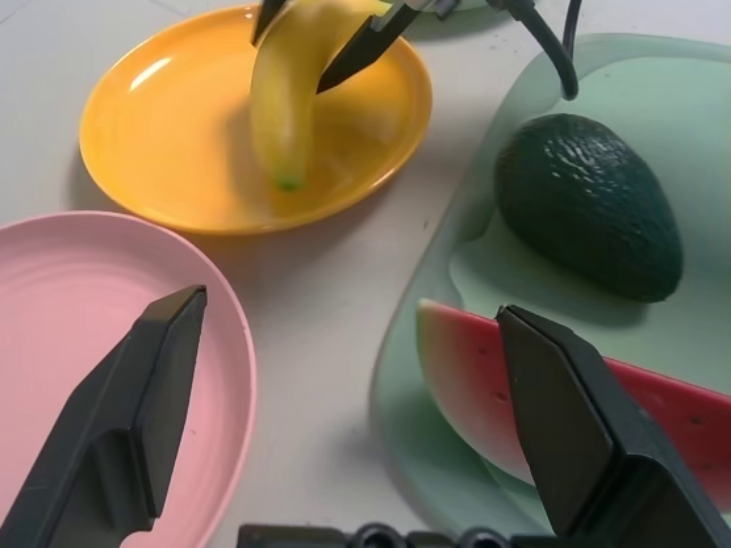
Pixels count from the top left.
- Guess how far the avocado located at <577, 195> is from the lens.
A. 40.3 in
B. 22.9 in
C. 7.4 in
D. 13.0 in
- C
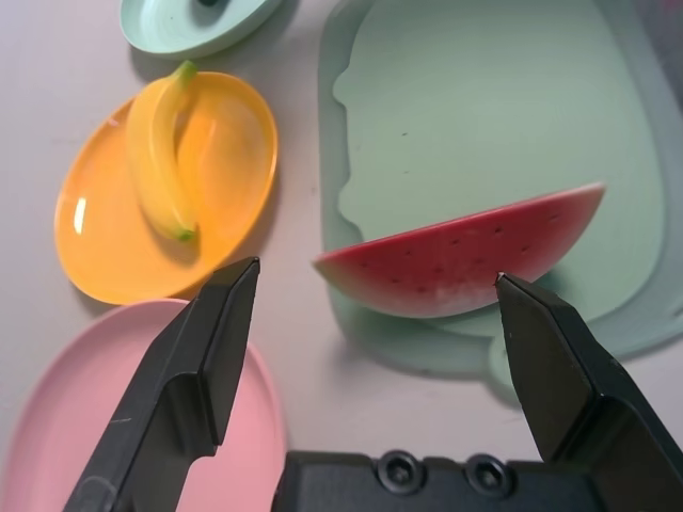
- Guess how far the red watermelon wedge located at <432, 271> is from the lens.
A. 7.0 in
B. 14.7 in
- A
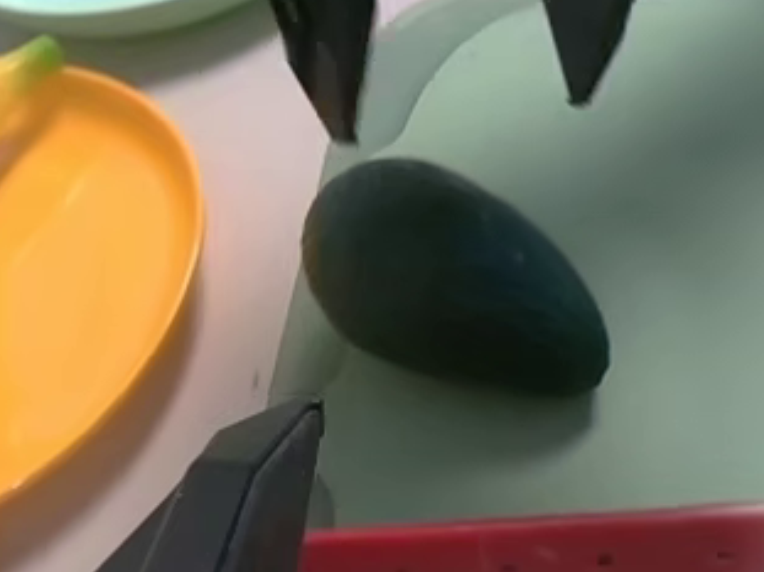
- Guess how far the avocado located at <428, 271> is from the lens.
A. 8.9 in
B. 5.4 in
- A
